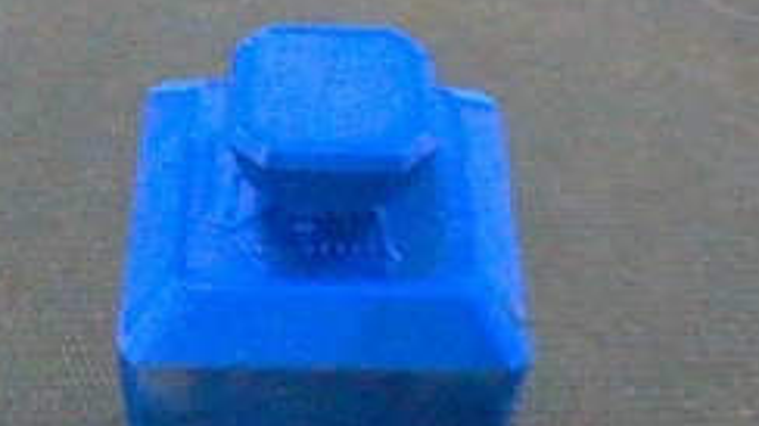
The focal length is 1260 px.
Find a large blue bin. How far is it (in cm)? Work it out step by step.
Position in the image: (325, 315)
Edges: (119, 329), (527, 329)
Apparent size = 527 - 119 = 408 px
Physical size ≈ 4.5 cm
Distance = focal length × physical size / apparent size = 1260 × 4.5 / 408 = 13.9 cm
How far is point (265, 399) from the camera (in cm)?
14.4
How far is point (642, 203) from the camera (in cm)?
26.2
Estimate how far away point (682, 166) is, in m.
0.27
